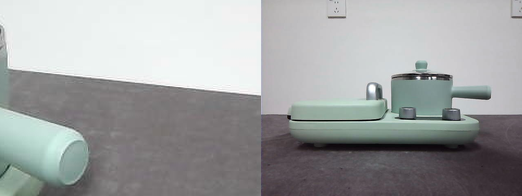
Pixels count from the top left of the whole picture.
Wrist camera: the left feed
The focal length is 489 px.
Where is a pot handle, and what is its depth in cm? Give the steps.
Position in the image: (17, 141)
Endpoints: (10, 165), (25, 115)
Span in the image = √((25 − 10)² + (165 − 115)²) = 52 px
Actual span ≈ 2.9 cm
Depth = focal length × actual span ÷ span in the image = 489 × 2.9 ÷ 52 = 27.3 cm
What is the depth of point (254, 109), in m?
0.67
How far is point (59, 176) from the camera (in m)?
0.25
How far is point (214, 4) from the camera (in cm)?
67.5
